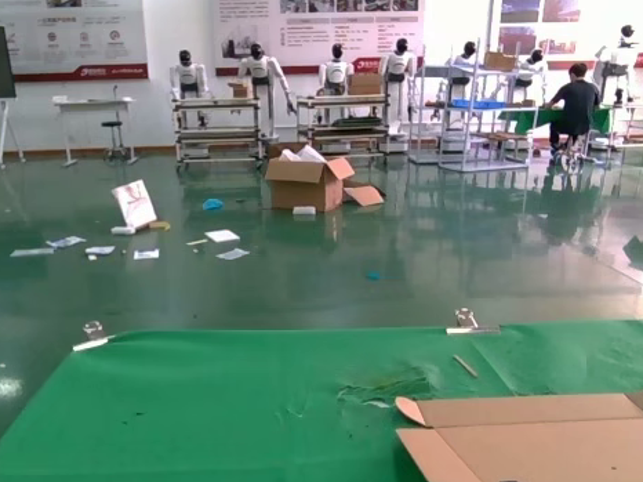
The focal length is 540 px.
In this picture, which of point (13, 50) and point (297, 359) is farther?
point (13, 50)

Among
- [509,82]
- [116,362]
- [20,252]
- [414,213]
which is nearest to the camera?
[116,362]

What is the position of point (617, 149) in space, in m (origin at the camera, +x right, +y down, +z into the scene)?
(3.230, -0.989, 6.162)

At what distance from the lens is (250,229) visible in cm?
386.1

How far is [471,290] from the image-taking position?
113.05 inches

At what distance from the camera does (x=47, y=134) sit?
588.5 centimetres

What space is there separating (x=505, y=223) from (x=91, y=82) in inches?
175.30

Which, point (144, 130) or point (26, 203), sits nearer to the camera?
point (26, 203)

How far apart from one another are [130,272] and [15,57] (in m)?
3.838

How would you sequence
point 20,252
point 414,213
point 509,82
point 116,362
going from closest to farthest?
point 116,362 → point 20,252 → point 414,213 → point 509,82

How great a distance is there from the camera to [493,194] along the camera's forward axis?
4838mm

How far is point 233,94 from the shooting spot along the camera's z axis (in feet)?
18.190

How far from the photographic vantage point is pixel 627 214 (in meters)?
4.246

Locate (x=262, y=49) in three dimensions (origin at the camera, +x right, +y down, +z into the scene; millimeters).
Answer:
(-629, -2028, 5831)

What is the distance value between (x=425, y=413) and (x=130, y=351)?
0.414 meters

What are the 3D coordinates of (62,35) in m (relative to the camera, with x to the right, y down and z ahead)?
(-2.649, -2.105, 5.477)

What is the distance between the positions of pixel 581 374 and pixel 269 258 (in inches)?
104.63

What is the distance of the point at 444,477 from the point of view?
448 millimetres

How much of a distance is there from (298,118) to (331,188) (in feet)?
5.732

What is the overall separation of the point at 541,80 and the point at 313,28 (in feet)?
7.744

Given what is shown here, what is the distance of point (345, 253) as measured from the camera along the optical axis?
339.1 centimetres

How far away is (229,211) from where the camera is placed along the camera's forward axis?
4279 millimetres

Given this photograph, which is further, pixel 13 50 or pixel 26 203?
pixel 13 50
